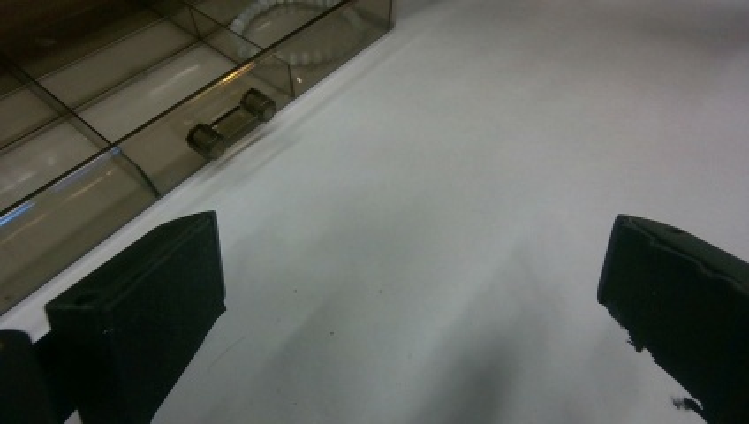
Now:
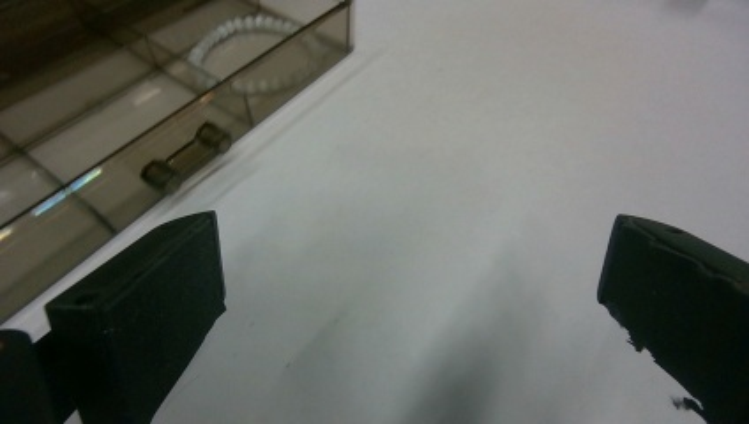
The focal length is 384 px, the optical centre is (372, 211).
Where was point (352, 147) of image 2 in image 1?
[393, 122]
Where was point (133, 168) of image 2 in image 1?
[179, 131]
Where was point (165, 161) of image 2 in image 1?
[210, 126]
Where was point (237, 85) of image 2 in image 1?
[280, 55]
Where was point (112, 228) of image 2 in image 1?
[156, 191]
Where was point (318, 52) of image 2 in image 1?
[360, 26]
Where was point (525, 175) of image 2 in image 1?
[572, 157]
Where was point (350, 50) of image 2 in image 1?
[391, 26]
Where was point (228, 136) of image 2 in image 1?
[273, 104]
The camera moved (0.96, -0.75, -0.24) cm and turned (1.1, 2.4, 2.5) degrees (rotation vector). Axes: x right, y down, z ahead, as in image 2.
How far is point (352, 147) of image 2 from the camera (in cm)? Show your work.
Match in image 1: (393, 122)
Lens distortion: small
Corrected for the turn = (393, 122) rotated by (-1.1, -2.4, -2.5) degrees = (373, 129)
Disparity in x = 373 − 352 = 21 px
Pixels from centre = 373 − 372 = 1 px
Depth = (focal length × move right − pixels from centre × move ahead) / disparity = (384 × 0.96 − 1 × (-0.24)) / 21 = (368.64 − (-0.24)) / 21 = 368.88 / 21 = 17.6 cm
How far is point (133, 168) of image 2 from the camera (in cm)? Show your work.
Match in image 1: (179, 131)
Lens distortion: small
Corrected for the turn = (179, 131) rotated by (-1.1, -2.4, -2.5) degrees = (156, 146)
Disparity in x = 156 − 133 = 23 px
Pixels from centre = 156 − 372 = -216 px
Depth = (focal length × move right − pixels from centre × move ahead) / disparity = (384 × 0.96 − (-216) × (-0.24)) / 23 = (368.64 − 51.84) / 23 = 316.8 / 23 = 13.8 cm
